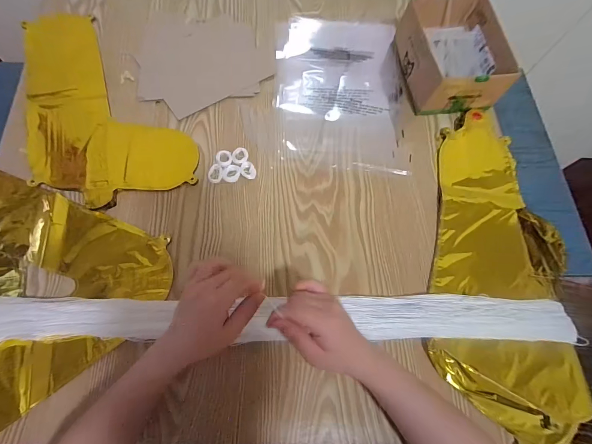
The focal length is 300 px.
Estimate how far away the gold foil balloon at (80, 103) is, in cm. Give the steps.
Endpoints: (90, 17), (90, 208)
Real size ≈ 30.9 cm
Size in the image = 208 - 17 = 191 px
Depth = focal length × real size / size in the image = 300 × 30.9 / 191 = 48.5 cm
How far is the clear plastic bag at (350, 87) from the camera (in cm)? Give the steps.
Endpoints: (342, 21), (342, 165)
Real size ≈ 24.4 cm
Size in the image = 165 - 21 = 144 px
Depth = focal length × real size / size in the image = 300 × 24.4 / 144 = 50.8 cm
